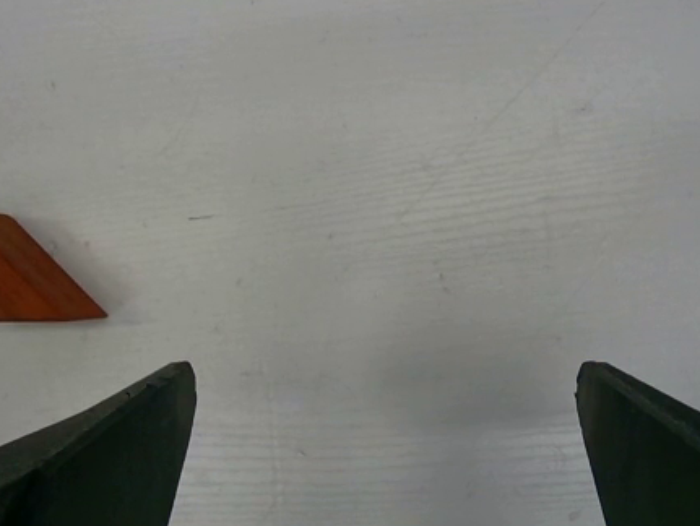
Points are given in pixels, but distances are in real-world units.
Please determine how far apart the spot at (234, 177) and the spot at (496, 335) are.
11.4 cm
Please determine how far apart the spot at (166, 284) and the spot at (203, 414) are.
5.1 cm
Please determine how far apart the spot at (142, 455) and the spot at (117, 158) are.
16.0 cm
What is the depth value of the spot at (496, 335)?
22.9 cm
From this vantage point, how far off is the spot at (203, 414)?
24.4 cm
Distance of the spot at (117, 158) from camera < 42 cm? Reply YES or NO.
YES
